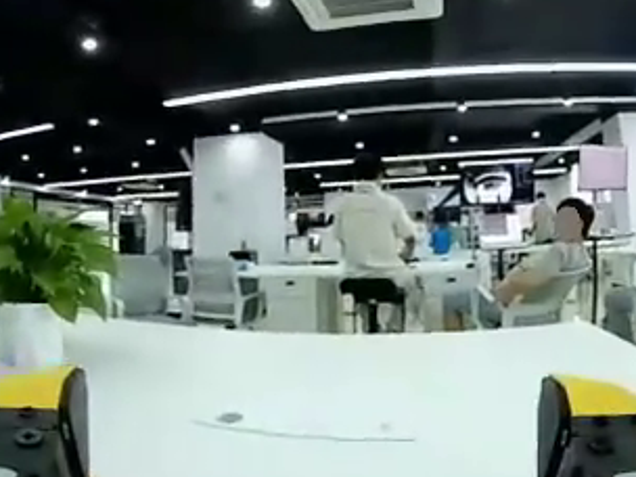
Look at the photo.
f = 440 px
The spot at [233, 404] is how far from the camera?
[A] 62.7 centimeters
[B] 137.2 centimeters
A
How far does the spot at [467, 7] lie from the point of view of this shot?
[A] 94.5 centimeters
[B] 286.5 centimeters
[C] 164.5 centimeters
B
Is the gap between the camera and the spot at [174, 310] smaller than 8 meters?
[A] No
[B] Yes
B
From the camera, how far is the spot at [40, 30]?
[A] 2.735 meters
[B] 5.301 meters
A
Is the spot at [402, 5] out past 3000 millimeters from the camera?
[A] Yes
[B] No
B
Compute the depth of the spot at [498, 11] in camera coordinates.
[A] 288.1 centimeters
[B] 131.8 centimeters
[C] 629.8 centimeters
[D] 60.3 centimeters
A
